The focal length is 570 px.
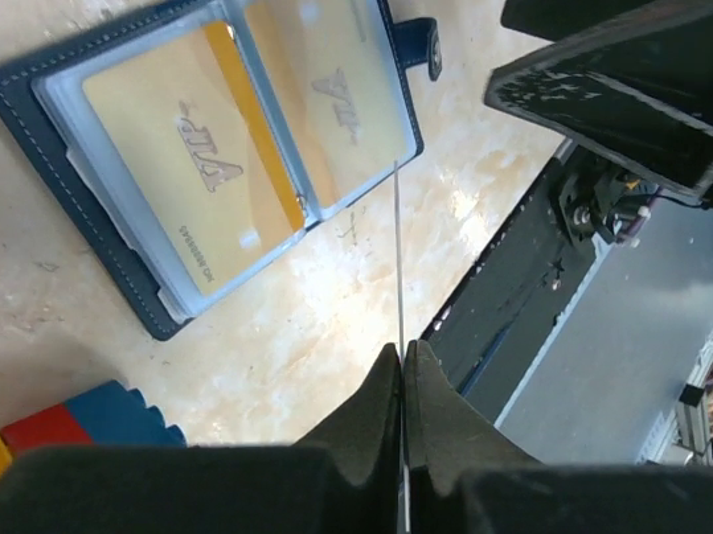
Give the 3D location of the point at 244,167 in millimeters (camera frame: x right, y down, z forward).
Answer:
(-42, -38, 221)

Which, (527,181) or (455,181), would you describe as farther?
(527,181)

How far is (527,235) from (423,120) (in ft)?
0.439

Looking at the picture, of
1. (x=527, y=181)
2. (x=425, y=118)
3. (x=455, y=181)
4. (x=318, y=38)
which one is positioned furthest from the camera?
(x=527, y=181)

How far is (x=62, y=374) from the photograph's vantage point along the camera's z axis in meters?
0.208

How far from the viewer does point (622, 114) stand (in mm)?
184

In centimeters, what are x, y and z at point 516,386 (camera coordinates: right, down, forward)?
(12.1, 9.0, 42.0)

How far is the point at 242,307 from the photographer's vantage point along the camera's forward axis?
0.250 meters

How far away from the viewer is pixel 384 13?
0.805ft

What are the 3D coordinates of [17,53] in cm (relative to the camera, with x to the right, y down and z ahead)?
(-9.9, -6.3, 17.7)

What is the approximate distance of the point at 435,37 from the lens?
0.257 meters

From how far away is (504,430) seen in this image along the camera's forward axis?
16.79 inches

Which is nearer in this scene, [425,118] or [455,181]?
[425,118]

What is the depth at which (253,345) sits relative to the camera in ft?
0.852

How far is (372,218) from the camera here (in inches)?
11.35

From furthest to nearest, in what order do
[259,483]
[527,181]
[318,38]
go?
[527,181] > [318,38] > [259,483]

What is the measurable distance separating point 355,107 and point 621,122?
0.111 meters

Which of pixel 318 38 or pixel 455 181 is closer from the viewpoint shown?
pixel 318 38

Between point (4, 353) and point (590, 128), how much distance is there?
0.209 m

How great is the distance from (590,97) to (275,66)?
115 millimetres

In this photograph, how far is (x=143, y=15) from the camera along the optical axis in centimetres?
19.3

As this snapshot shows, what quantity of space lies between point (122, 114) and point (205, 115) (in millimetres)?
28

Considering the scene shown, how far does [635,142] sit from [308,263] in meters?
0.148
